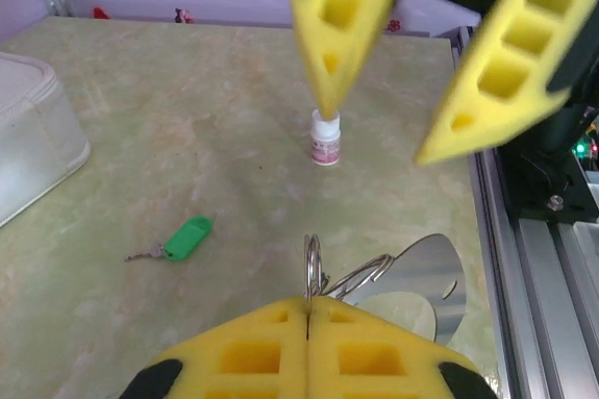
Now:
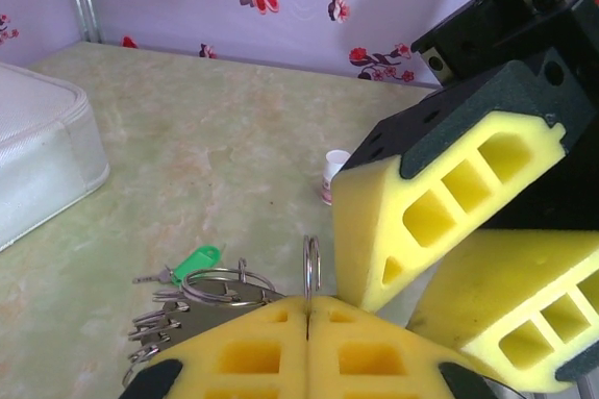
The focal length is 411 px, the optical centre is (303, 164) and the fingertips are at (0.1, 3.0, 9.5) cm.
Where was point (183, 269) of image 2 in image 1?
[175, 243]
